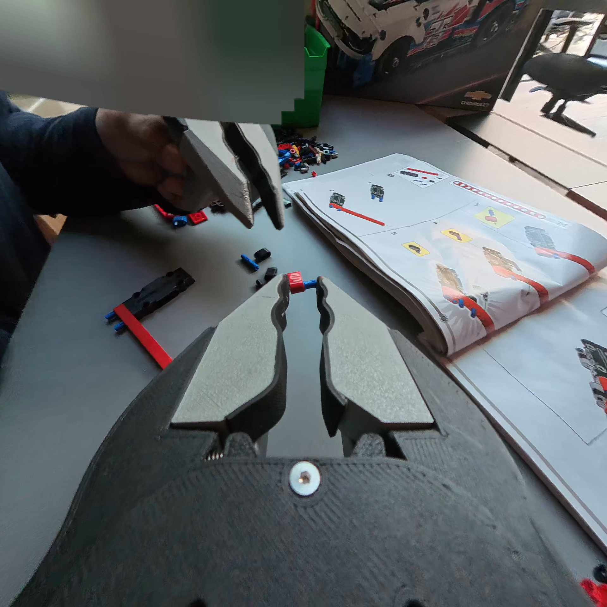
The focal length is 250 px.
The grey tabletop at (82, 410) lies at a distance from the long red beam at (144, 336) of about 5.8cm.
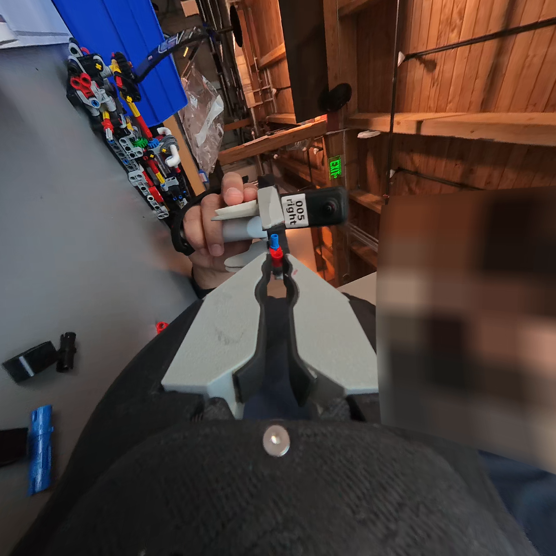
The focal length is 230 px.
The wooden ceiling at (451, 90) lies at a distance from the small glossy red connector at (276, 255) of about 351.6cm.
